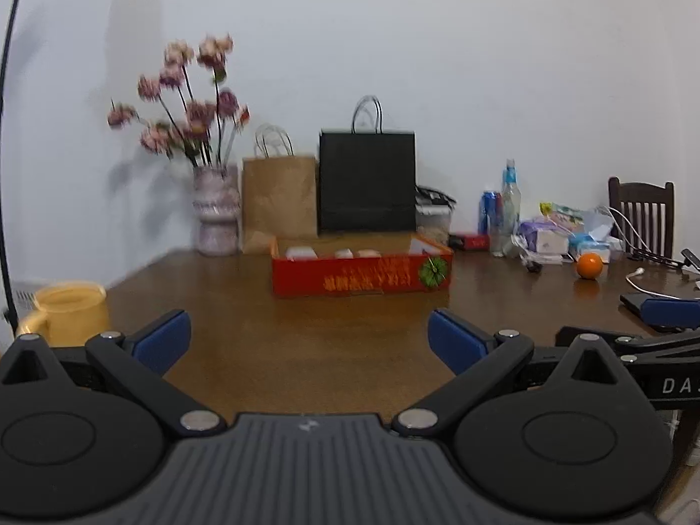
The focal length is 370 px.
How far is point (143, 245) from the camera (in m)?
1.089
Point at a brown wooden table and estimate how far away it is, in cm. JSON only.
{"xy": [313, 337], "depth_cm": 47.5}
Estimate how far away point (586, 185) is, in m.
1.062
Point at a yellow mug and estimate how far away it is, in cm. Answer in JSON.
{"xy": [71, 309], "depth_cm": 33.5}
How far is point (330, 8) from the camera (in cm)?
100.1
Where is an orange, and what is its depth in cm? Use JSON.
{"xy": [589, 265], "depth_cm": 62.9}
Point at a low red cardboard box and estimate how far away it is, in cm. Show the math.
Pixel: (361, 277)
Endpoints: (271, 267), (452, 260)
Size in pixels = sqrt((452 - 271)^2 + (267 - 260)^2) = 181 px
Physical size: about 32.5 cm
Distance = focal length * physical size / size in pixels = 370 * 32.5 / 181 = 66.4 cm
